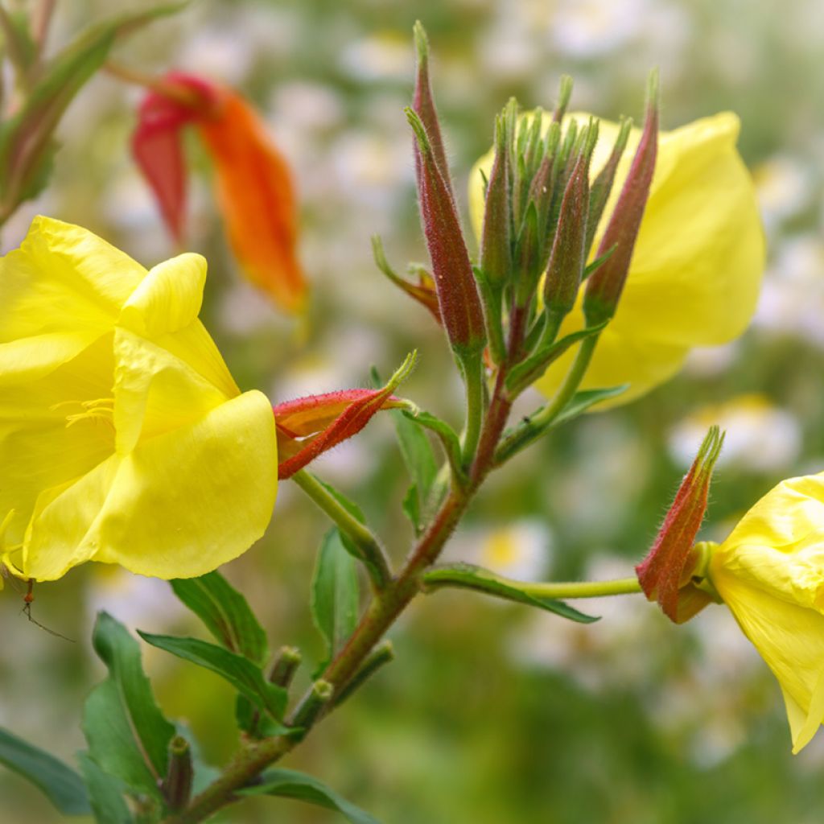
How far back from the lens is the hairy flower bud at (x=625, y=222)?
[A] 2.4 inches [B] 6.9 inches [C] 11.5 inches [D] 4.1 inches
C
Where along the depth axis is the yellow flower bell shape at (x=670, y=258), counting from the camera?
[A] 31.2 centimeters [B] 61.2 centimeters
A
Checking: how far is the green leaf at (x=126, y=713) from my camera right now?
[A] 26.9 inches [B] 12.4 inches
B
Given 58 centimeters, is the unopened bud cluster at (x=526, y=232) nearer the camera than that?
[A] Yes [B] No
A
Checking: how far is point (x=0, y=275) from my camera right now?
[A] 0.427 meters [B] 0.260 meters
B
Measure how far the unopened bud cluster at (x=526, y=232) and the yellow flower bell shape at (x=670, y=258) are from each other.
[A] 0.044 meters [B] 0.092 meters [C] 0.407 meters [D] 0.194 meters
A
